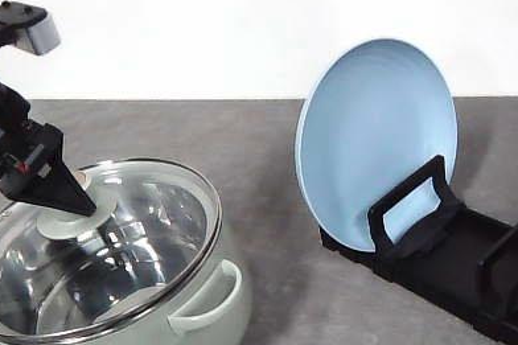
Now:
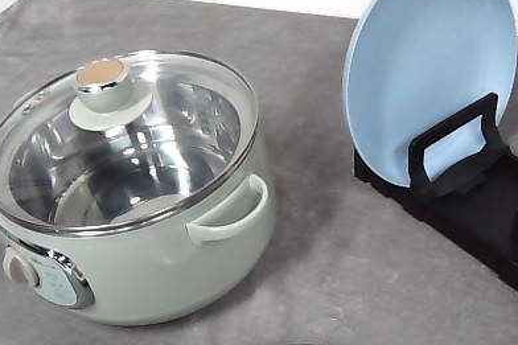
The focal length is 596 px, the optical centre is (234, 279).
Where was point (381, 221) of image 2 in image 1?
[353, 287]
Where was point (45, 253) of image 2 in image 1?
out of view
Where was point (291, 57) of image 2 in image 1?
[249, 141]
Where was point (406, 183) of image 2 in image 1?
[371, 248]
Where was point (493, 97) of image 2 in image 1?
[439, 159]
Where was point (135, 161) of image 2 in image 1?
[110, 261]
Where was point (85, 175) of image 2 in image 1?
[62, 281]
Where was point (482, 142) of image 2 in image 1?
[438, 200]
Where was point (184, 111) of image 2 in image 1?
[151, 207]
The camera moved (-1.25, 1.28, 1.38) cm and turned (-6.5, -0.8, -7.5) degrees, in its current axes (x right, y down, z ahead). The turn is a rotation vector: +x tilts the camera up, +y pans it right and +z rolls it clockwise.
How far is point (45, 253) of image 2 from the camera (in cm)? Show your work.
Same point in image 1: out of view, so can't triangulate
Estimated depth ≈ 45.6 cm
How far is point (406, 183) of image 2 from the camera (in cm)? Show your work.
Same point in image 1: (371, 248)
Lens distortion: small
With the camera's turn undone = (371, 248) rotated by (6.5, 0.8, 7.5) degrees = (389, 199)
Parallax in x = 389 − 406 = -17 px
Pixels from centre = 389 − 234 = 155 px
Depth = (focal length × move right − pixels from centre × move ahead) / parallax = (596 × (-1.25) − 155 × 1.38) / (-17) = (-745 − 213.9) / (-17) = -958.9 / (-17) = 56.4 cm
